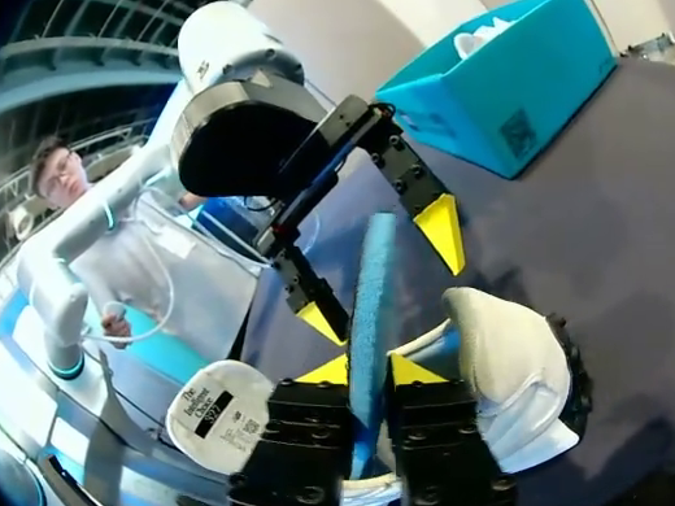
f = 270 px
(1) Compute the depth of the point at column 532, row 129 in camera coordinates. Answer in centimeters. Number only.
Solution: 22.2
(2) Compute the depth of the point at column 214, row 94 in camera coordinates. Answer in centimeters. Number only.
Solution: 11.0
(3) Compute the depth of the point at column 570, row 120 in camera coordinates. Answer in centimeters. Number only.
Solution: 21.1
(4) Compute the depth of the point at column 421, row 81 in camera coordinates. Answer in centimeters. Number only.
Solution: 24.9
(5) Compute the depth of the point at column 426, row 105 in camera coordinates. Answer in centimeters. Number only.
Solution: 30.1
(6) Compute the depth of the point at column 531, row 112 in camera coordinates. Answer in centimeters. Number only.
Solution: 21.2
